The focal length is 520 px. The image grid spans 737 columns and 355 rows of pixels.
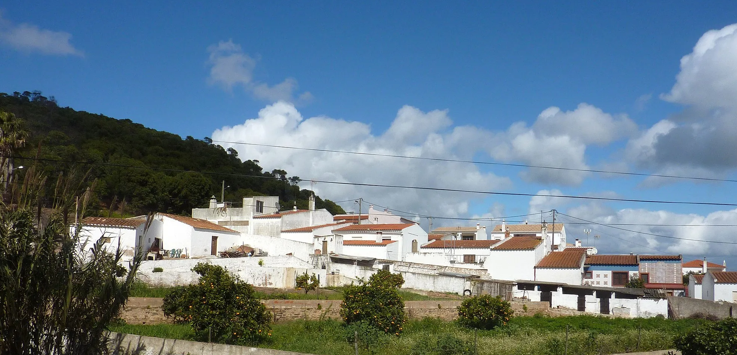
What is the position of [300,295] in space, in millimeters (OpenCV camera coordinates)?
(-3484, 6037, 26678)

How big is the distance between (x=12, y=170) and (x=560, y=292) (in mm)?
28264

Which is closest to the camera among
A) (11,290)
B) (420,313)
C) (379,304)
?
(11,290)

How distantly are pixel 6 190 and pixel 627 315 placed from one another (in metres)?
30.5

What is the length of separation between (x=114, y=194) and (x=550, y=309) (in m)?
41.7

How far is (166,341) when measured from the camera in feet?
47.9

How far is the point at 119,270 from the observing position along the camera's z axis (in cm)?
1194

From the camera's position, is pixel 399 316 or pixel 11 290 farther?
pixel 399 316

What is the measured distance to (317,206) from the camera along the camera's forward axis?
77402 millimetres

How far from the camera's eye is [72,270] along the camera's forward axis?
11095mm

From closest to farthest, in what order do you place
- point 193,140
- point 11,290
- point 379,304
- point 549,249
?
point 11,290
point 379,304
point 549,249
point 193,140

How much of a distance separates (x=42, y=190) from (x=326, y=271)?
74.1ft

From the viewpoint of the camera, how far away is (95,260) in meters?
11.5

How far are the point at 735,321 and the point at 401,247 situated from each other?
1221 inches

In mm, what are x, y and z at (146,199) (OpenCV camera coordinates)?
(-22193, 2238, 52062)

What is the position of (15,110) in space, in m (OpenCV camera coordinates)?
(-38.50, -7.31, 56.93)

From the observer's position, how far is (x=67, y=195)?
11646 millimetres

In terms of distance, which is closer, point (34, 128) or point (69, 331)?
point (69, 331)

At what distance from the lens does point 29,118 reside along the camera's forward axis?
56608 millimetres

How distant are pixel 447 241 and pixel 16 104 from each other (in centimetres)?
5333

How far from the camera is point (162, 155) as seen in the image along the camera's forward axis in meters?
61.3

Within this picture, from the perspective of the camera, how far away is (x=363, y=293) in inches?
844

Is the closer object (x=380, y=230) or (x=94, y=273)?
(x=94, y=273)
